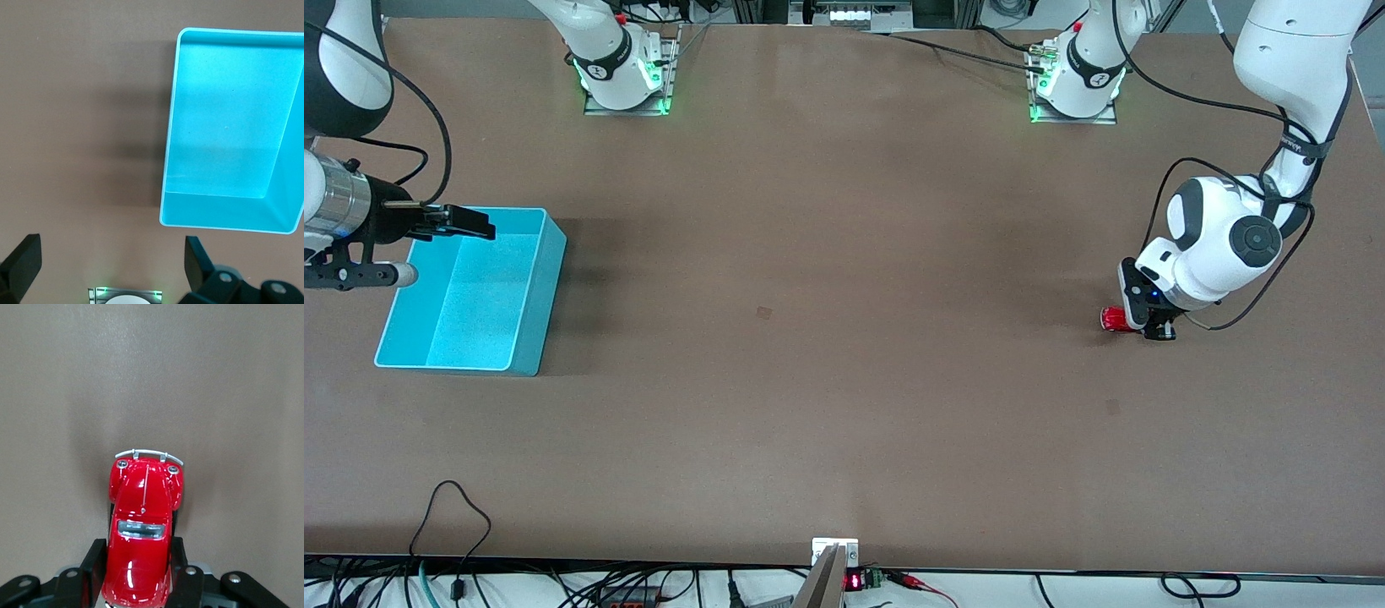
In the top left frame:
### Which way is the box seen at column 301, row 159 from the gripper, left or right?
right

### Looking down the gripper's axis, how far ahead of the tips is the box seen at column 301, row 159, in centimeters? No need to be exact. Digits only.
25

